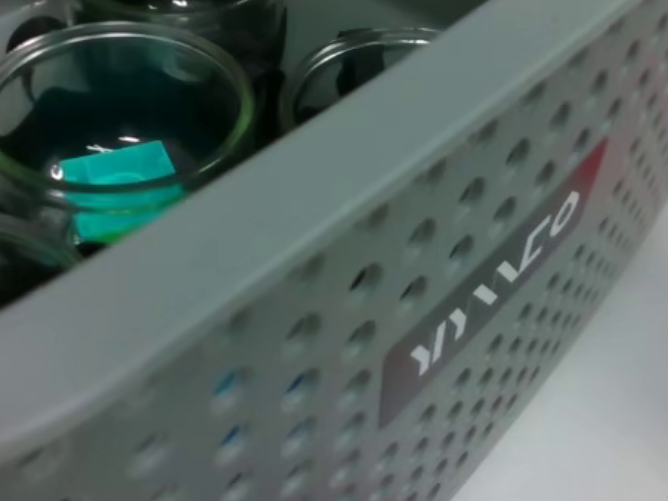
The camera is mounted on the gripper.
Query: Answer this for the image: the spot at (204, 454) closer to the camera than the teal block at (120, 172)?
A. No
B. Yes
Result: B.
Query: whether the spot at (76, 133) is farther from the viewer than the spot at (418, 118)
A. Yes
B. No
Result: A.
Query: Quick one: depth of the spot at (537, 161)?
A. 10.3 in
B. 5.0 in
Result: B.
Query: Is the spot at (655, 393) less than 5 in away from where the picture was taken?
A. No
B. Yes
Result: A.
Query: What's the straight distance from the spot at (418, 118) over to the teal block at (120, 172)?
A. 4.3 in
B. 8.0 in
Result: B.
